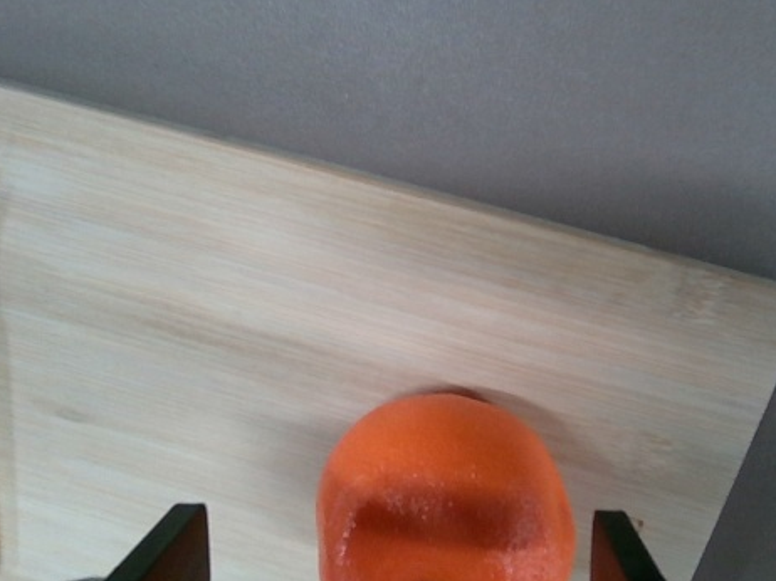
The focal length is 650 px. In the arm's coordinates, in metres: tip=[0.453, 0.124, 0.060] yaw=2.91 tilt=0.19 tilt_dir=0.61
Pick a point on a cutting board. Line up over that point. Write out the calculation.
Cutting board: pixel (204, 301)
Where the gripper would land: (402, 540)
Error right in the image ≈ -0.074 m
Error up in the image ≈ 0.050 m
Image right, in the arm's axes = (cos(yaw), sin(yaw)) = (cos(2.91), sin(2.91)) = (-0.973, 0.230)
Image up, in the arm's axes = (-sin(yaw), cos(yaw)) = (-0.230, -0.973)
Move = error right × image right + error up × image up = -0.074 × (-0.973, 0.230) + 0.050 × (-0.230, -0.973) = (0.061, -0.066) m
Target = tip + move = (0.453, 0.124) + (0.061, -0.066) = (0.514, 0.058) m
Distance to move = √(0.061² + (-0.066)²) = 0.090 m
Already lined up (within 0.02 m)? 0.090 ≥ 0.02, so no
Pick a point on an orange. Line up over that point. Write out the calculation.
Orange: pixel (445, 526)
Where the gripper would land: (402, 540)
Error right in the image ≈ 0.011 m
Error up in the image ≈ 0.004 m
Image right, in the arm's axes = (cos(yaw), sin(yaw)) = (cos(2.91), sin(2.91)) = (-0.973, 0.230)
Image up, in the arm's axes = (-sin(yaw), cos(yaw)) = (-0.230, -0.973)
Move = error right × image right + error up × image up = 0.011 × (-0.973, 0.230) + 0.004 × (-0.230, -0.973) = (-0.012, -0.001) m
Target = tip + move = (0.453, 0.124) + (-0.012, -0.001) = (0.441, 0.123) m
Distance to move = √((-0.012)² + (-0.001)²) = 0.012 m
Already lined up (within 0.02 m)? 0.012 < 0.02, so yes
